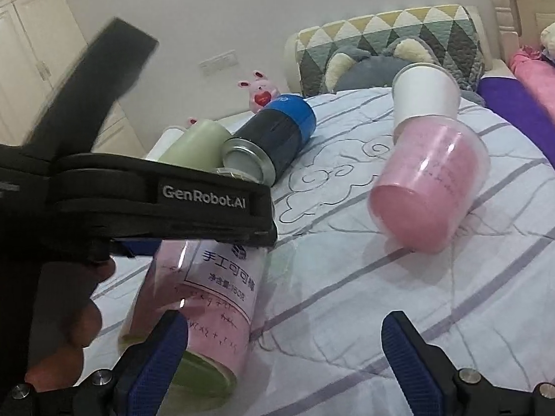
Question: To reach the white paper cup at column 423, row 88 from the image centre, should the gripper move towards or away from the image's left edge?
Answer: away from

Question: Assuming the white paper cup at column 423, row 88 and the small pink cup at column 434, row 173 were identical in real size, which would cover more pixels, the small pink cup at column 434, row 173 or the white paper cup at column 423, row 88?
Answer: the small pink cup

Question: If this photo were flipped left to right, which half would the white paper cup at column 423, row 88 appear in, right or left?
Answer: left

